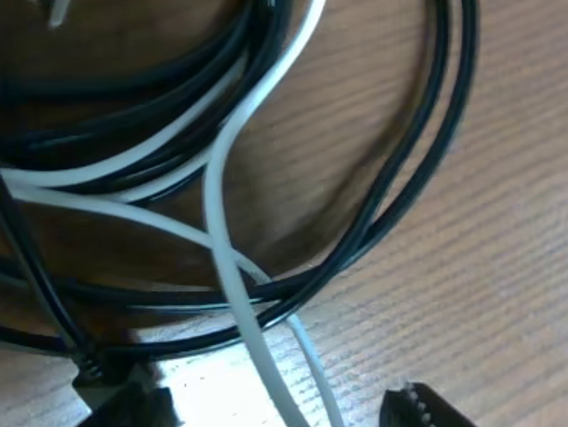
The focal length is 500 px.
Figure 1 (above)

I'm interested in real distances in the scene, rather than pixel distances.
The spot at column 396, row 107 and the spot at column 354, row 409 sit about 87 mm from each other.
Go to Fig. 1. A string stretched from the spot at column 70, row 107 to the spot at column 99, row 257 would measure 35 mm.
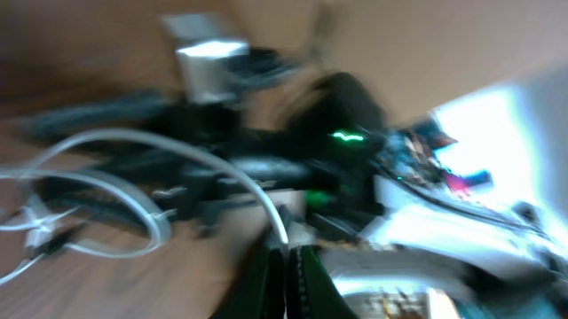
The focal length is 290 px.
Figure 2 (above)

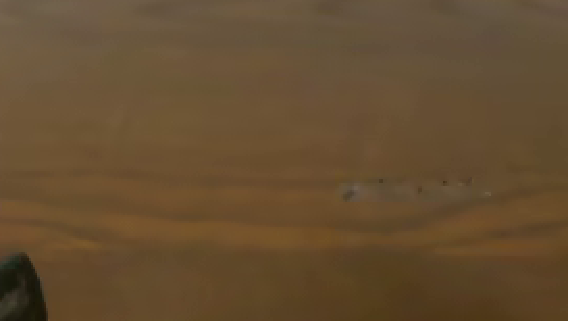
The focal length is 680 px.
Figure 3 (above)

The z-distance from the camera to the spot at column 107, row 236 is 341 mm.
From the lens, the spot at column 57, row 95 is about 436 mm away.
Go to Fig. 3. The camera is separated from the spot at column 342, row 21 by 507 mm.
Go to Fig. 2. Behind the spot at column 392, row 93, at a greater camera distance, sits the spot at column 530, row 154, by 2031 mm.
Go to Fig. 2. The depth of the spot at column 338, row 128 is 203 mm.
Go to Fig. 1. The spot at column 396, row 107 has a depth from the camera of 139 mm.
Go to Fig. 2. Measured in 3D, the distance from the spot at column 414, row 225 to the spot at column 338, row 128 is 151 mm.
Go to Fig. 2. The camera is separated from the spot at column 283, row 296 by 81 mm.
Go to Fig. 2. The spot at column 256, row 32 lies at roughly 860 mm from the camera.
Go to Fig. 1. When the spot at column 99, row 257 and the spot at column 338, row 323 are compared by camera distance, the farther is the spot at column 338, row 323.
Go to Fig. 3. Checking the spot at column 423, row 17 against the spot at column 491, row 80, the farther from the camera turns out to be the spot at column 423, row 17.
